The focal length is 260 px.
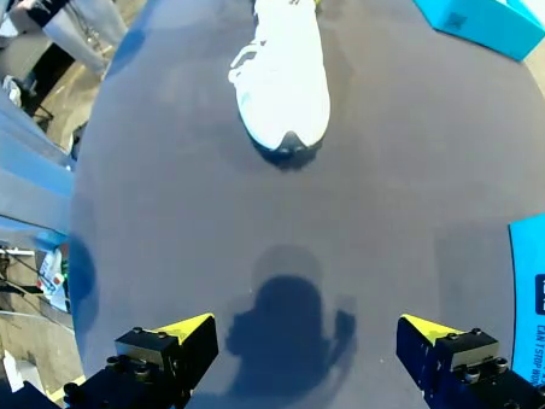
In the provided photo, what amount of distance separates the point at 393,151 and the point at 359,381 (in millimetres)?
277

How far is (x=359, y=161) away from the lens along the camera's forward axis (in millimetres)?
282

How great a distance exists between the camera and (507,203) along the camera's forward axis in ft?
0.827

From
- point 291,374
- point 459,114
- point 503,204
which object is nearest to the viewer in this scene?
point 291,374

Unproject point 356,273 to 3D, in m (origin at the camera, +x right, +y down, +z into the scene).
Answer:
(0.088, 0.072, 0.250)

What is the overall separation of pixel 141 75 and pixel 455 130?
19.67 inches

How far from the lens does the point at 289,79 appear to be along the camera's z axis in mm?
234

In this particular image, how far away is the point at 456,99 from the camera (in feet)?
0.984

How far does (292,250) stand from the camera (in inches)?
10.30

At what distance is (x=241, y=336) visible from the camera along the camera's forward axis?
0.795 feet

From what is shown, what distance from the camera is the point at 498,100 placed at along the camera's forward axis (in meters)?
0.299

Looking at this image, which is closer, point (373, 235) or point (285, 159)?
point (373, 235)

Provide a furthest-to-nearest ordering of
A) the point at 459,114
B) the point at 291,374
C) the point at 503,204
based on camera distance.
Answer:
the point at 459,114 > the point at 503,204 > the point at 291,374

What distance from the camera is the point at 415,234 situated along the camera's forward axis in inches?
10.02

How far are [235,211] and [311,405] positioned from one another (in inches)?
9.32

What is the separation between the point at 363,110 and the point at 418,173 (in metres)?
0.108

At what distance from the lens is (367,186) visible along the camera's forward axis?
27.3 centimetres

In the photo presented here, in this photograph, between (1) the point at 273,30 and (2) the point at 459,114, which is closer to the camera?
(1) the point at 273,30

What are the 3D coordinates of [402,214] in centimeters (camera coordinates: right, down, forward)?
(14.7, 0.9, 26.2)

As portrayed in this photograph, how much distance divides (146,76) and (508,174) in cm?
59.9

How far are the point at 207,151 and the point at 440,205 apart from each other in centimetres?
29.2

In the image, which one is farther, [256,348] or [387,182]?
[387,182]

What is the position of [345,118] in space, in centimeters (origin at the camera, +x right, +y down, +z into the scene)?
(8.8, -10.9, 29.7)
